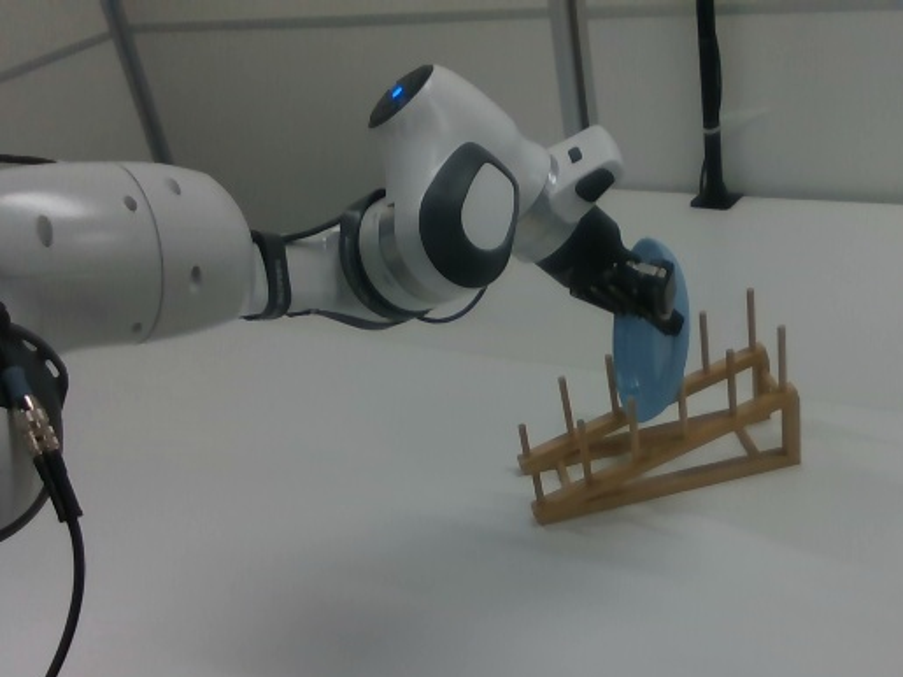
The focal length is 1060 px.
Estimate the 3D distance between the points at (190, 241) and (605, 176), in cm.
37.2
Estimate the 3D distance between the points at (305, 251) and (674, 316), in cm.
36.0
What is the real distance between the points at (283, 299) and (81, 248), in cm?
23.3
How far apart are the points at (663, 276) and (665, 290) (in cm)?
1.4
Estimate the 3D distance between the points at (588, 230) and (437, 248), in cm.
17.6
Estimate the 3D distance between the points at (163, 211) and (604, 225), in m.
0.414
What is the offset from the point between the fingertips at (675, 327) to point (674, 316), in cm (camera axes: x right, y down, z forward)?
-0.4, -0.8, -2.3
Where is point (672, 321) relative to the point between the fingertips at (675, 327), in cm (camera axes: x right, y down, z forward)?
-0.6, -0.3, -2.4
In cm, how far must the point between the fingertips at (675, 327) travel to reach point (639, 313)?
4.9
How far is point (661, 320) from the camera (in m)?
1.016
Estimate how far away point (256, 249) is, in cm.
79.2
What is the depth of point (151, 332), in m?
0.636
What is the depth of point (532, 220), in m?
0.877
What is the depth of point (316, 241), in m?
0.848
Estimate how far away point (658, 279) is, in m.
0.939
